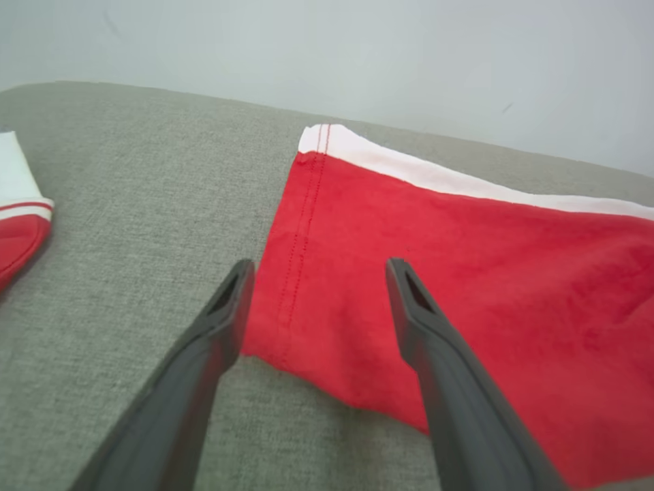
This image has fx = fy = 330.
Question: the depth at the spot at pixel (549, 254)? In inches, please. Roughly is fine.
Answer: 8 in.

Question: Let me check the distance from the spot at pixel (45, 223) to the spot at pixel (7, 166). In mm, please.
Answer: 43 mm.

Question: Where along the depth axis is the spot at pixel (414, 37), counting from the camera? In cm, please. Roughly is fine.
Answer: 44 cm.

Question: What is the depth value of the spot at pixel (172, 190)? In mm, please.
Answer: 188 mm.

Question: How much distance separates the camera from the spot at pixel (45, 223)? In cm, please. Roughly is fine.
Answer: 15 cm.

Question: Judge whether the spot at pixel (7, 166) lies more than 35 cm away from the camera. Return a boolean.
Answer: False

